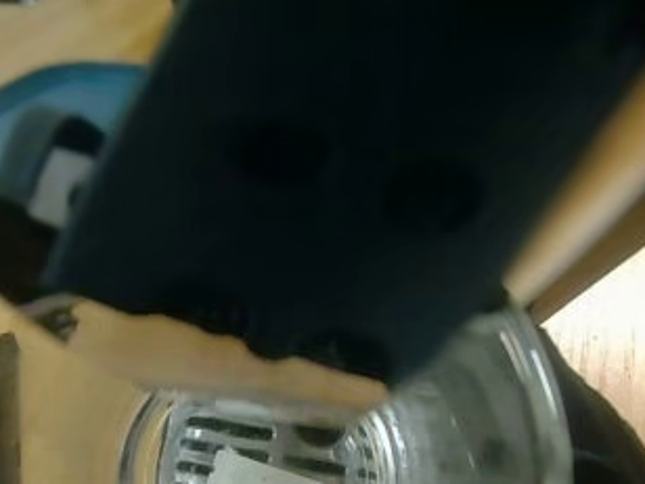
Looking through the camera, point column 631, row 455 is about 8 cm away.
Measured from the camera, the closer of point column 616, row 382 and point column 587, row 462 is point column 587, row 462.
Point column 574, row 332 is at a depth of 18 cm.
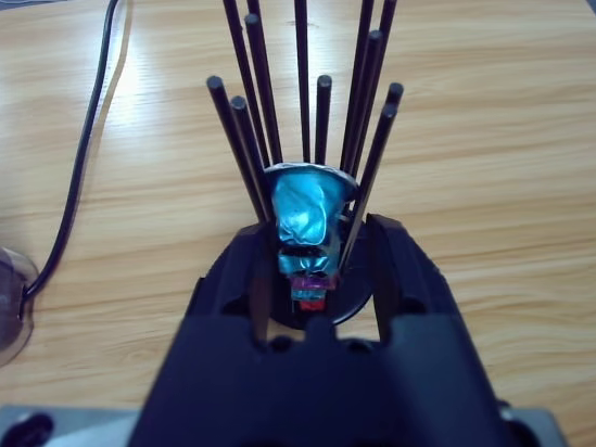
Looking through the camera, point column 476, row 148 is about 30 cm away.
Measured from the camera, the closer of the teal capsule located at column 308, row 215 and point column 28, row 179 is the teal capsule located at column 308, row 215.
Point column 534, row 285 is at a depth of 25 cm.
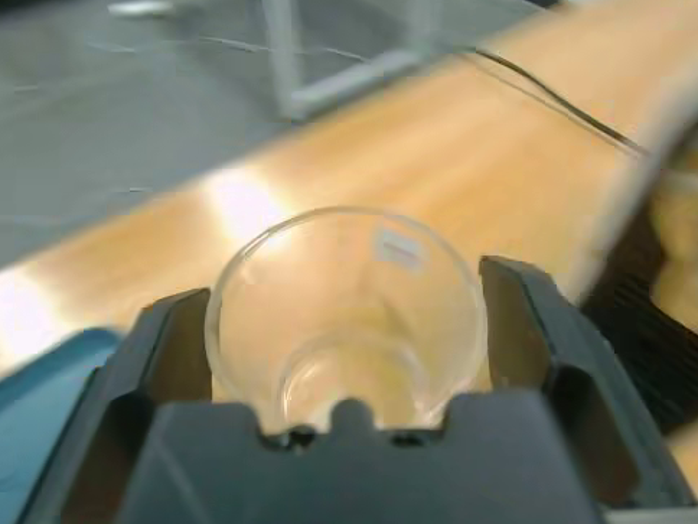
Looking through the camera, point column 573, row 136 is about 46 cm away.
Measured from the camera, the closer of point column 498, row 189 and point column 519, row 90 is point column 498, row 189.
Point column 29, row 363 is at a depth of 29 cm.
